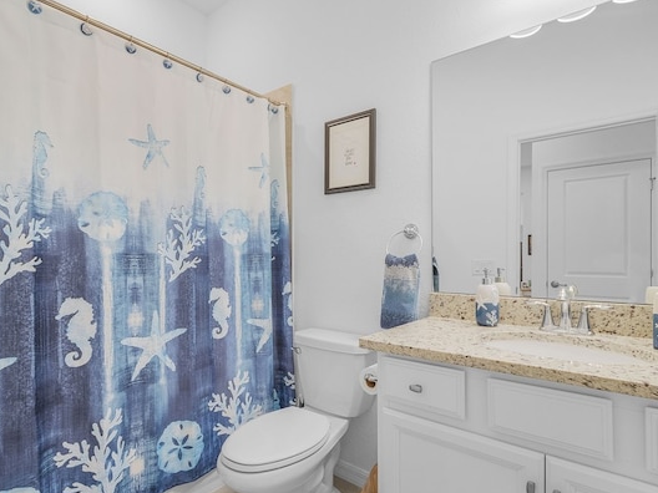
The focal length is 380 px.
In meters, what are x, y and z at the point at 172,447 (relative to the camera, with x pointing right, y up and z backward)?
(-0.66, -0.85, -1.60)

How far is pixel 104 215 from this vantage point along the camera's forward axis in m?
1.40

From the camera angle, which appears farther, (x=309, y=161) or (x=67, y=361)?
(x=309, y=161)

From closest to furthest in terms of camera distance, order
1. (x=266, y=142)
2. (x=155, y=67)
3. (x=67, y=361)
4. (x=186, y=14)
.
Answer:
1. (x=67, y=361)
2. (x=155, y=67)
3. (x=266, y=142)
4. (x=186, y=14)

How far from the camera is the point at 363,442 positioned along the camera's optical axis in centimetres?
187

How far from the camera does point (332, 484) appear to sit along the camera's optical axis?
180cm

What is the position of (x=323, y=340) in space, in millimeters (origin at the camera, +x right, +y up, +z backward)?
(-26, -445, -1797)

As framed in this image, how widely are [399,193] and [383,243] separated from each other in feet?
0.80

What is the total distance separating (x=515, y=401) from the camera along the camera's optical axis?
38.2 inches

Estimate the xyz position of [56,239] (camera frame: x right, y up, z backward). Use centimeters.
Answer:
(-91, 2, -129)

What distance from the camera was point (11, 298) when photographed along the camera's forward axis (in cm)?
119

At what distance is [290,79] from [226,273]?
3.84ft

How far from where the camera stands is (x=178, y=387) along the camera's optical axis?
1.62m

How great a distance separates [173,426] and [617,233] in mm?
1855

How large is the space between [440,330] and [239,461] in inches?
33.4

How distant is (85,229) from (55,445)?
0.74 m

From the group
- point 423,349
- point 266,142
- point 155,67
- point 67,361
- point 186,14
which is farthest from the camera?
point 186,14

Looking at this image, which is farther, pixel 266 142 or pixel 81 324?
pixel 266 142

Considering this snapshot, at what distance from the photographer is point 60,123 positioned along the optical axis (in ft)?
4.31

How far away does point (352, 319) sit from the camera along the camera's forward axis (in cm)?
193

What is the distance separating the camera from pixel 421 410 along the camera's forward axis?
113 centimetres

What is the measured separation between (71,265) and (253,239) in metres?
0.78

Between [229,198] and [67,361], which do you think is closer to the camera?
[67,361]
